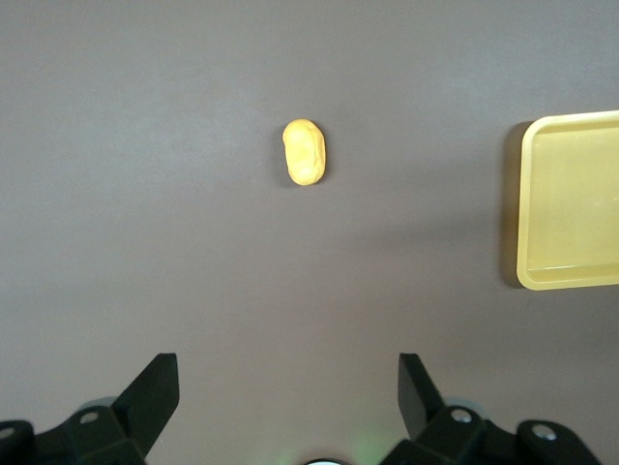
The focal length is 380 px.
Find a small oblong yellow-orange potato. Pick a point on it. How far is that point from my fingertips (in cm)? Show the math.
Where the fingertips would meet: at (288, 378), depth ≈ 16.4 cm
Small oblong yellow-orange potato: at (304, 139), depth ≈ 51.1 cm
Forward = object depth - fingertip depth = 51.1 - 16.4 = 34.7 cm
Right of the fingertips ≈ -0.1 cm
Down from the fingertips ≈ -19.4 cm
Distance = √(forward² + right² + down²) = √(34.7² + (-0.1)² + (-19.4)²) = 39.8 cm
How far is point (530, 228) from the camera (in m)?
0.58
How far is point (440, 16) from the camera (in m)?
0.52
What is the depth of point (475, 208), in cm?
57.9
